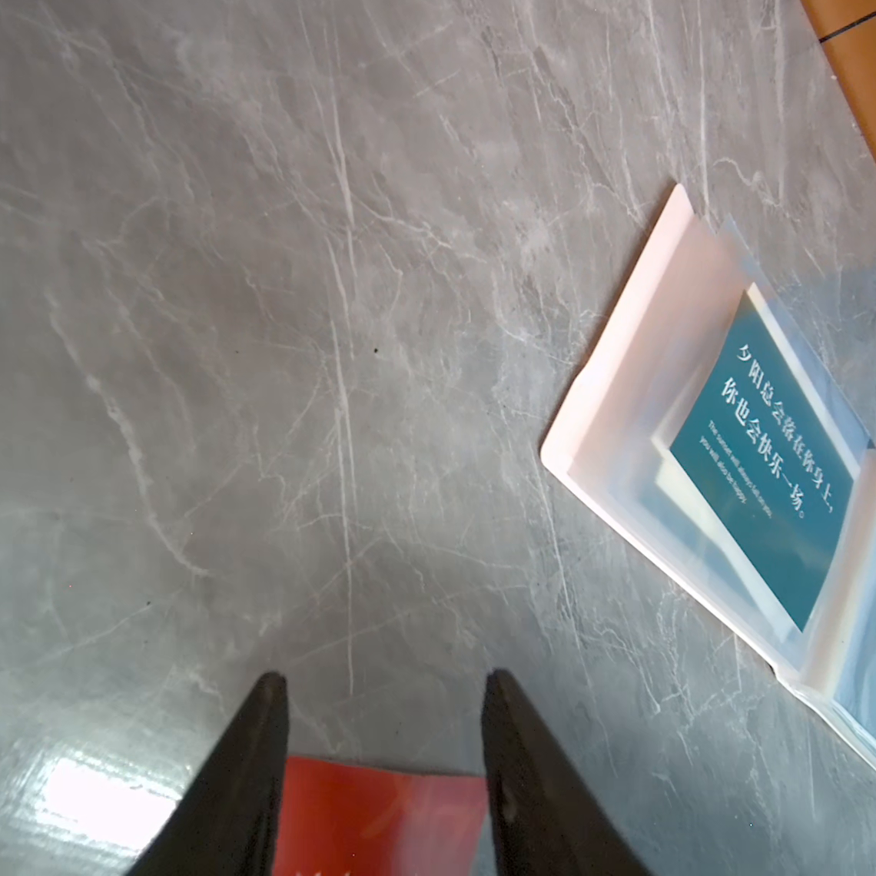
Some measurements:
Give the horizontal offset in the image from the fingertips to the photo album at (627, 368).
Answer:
Right 10.7 cm
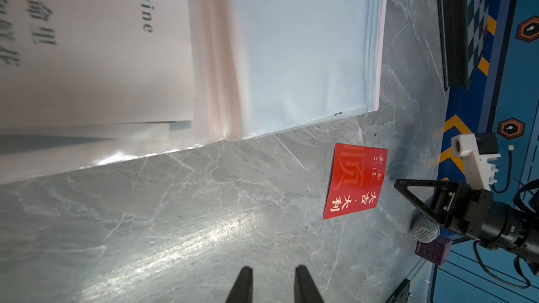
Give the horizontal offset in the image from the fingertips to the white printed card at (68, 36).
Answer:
Left 9.3 cm
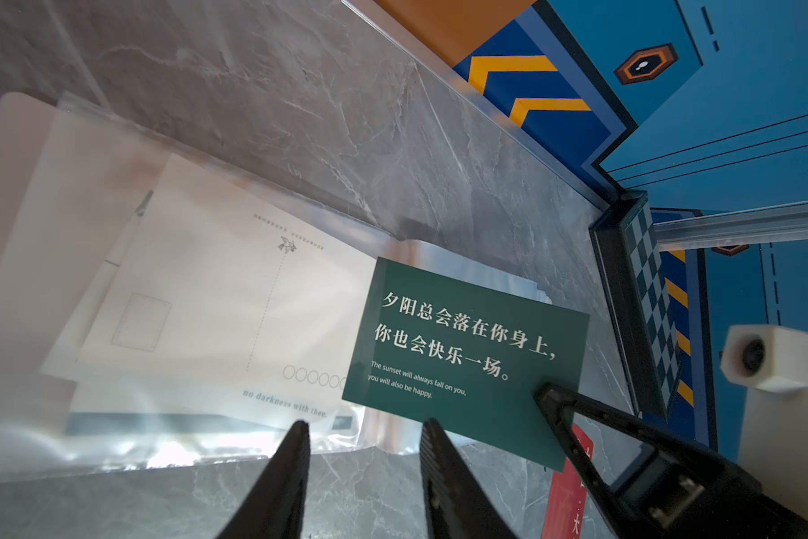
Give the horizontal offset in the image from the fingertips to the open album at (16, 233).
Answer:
Left 15.0 cm
